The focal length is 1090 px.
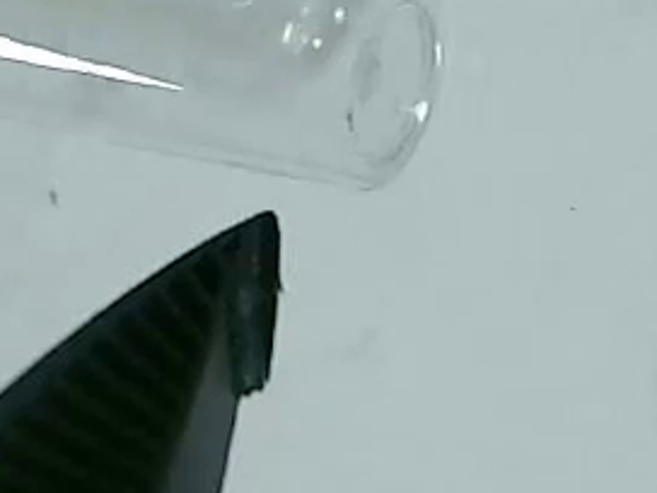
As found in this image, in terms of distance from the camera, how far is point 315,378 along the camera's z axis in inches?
10.53

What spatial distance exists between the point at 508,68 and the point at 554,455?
12.9 cm

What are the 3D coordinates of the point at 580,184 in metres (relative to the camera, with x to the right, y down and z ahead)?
(0.060, -0.015, 0.258)

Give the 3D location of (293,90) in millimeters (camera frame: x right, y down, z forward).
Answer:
(-7, -32, 220)

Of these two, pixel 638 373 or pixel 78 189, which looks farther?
pixel 638 373

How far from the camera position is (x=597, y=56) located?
0.775ft

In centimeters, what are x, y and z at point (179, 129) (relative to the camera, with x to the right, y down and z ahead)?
(-3.0, -2.3, 21.8)

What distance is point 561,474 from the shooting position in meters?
0.317

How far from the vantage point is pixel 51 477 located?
0.316 feet

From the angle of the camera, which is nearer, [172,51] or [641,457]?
[172,51]

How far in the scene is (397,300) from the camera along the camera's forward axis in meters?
0.262

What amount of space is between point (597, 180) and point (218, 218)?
3.62 inches

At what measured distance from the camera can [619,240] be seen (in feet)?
0.892

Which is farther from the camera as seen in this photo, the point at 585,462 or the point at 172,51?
the point at 585,462

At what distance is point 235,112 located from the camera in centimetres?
21.9

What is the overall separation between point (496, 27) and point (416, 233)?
0.172 ft

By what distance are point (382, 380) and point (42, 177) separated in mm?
103

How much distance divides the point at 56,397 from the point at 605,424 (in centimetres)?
23.4

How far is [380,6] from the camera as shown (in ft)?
0.701

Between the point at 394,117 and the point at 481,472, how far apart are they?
12.0 centimetres

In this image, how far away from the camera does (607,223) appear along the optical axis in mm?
267
